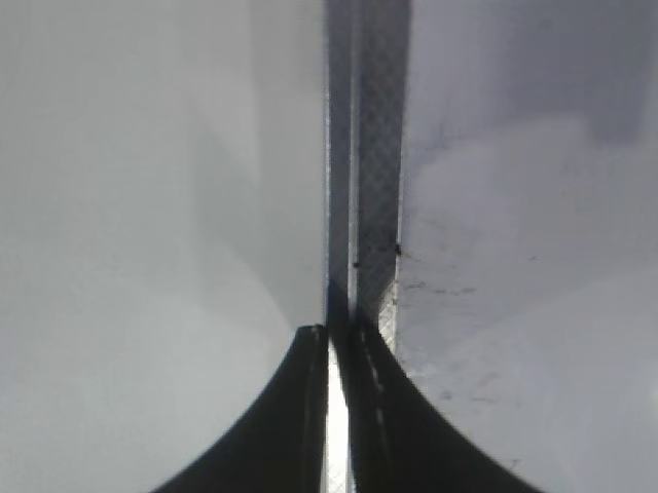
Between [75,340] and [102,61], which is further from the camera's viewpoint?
[75,340]

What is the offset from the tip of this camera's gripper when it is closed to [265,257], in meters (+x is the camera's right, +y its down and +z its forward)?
(-0.018, -0.025, 0.004)

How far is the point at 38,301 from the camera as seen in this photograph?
0.417 feet

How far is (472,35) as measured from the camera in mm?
104

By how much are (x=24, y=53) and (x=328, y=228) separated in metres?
0.074

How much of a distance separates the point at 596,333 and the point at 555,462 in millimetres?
43

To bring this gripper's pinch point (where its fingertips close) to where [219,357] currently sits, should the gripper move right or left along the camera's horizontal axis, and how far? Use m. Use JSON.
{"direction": "left", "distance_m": 0.031}

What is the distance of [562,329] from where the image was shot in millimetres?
130

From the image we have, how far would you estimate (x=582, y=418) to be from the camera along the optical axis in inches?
5.50

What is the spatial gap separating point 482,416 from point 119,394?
98 millimetres

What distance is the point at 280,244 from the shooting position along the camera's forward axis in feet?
0.406

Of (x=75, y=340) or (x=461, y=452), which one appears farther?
(x=75, y=340)

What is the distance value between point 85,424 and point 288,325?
0.210 feet

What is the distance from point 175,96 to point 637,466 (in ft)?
0.528

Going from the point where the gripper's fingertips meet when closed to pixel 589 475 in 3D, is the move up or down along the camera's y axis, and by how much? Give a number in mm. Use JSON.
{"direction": "down", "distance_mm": 39}

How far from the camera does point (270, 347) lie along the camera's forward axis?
0.440 ft

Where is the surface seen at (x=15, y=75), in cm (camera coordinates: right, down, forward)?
(-6.7, -3.3, 10.8)

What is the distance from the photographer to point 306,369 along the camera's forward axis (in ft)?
0.309

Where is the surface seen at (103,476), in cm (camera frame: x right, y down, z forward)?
(-6.5, 7.1, 14.7)

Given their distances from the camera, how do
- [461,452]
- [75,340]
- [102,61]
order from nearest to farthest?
[461,452], [102,61], [75,340]

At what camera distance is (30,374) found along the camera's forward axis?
0.441 ft

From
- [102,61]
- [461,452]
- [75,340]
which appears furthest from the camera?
[75,340]

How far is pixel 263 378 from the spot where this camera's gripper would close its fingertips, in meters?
0.028

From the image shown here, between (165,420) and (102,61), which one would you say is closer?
(102,61)

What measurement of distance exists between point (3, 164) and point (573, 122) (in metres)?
0.127

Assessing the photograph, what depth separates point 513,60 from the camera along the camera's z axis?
106 millimetres

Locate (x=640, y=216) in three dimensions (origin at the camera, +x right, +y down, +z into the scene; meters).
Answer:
(0.073, -0.003, 0.119)
